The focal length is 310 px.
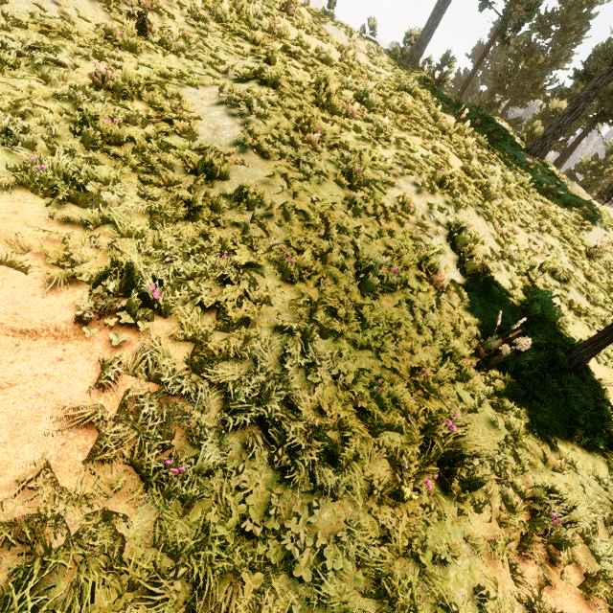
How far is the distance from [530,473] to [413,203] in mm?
4541

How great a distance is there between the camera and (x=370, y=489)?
2.53 m

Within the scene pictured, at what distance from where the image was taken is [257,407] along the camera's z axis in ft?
8.34

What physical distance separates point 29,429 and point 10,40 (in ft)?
18.9

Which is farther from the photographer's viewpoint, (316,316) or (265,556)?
(316,316)

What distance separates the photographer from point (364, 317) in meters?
3.56

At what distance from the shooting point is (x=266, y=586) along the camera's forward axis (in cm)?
201

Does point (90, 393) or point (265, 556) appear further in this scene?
point (90, 393)

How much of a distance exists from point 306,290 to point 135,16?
267 inches

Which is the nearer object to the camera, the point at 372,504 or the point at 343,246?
the point at 372,504

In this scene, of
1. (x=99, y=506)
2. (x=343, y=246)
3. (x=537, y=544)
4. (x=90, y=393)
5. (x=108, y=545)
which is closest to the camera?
(x=108, y=545)

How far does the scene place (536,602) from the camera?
8.34ft

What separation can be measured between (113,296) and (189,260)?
809mm

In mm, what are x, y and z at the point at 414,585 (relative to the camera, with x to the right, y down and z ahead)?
(771, 1998, 2193)

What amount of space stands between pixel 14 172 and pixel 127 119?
1.90 metres

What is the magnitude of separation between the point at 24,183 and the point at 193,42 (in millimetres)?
5329

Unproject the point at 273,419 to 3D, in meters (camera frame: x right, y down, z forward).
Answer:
(-0.28, 0.95, 2.58)

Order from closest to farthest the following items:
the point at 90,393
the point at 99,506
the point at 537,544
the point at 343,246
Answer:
the point at 99,506 < the point at 90,393 < the point at 537,544 < the point at 343,246

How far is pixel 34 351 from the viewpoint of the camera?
7.71 ft

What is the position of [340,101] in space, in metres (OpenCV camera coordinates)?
(0.78, -4.69, 6.99)

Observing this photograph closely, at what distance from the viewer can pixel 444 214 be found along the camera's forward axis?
600cm

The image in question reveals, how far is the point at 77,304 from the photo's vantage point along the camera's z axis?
8.68ft

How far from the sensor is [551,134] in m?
15.5
